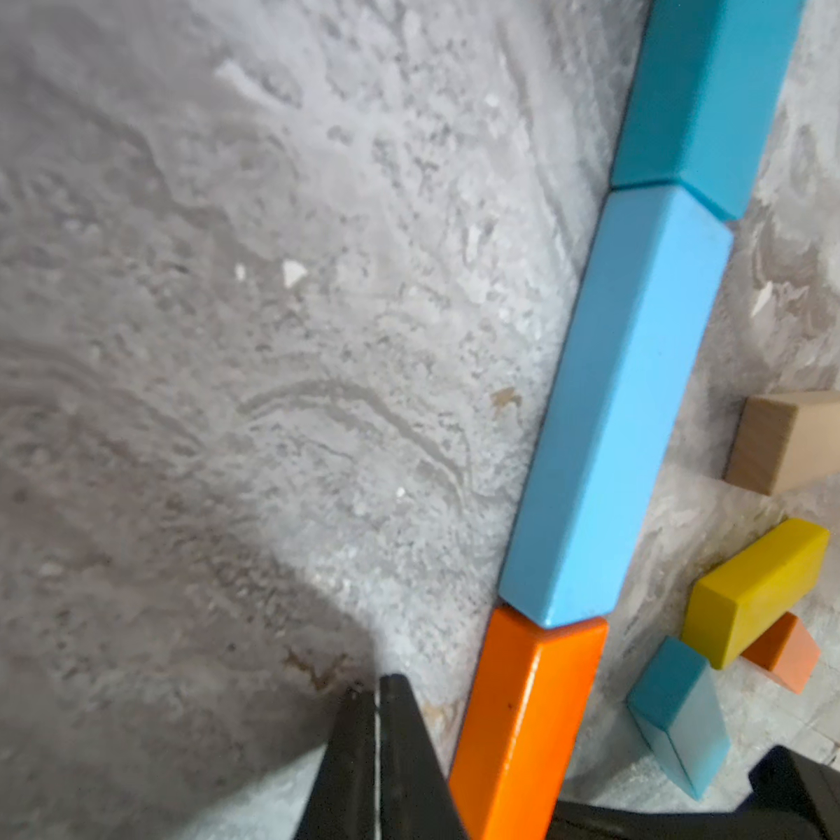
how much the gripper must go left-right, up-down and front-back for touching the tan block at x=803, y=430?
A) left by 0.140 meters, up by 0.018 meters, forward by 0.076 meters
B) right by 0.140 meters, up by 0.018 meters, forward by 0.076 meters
B)
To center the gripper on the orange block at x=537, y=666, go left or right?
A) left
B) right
B)
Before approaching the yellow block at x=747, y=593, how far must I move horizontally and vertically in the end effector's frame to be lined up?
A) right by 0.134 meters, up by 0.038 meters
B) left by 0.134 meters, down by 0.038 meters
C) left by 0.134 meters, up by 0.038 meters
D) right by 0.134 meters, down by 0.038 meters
D)
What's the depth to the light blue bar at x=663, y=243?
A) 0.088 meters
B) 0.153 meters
A)
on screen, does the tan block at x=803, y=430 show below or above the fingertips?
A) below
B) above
B)
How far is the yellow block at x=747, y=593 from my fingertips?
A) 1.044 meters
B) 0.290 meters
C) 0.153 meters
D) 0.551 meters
C)
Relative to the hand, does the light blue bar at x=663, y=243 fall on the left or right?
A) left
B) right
B)
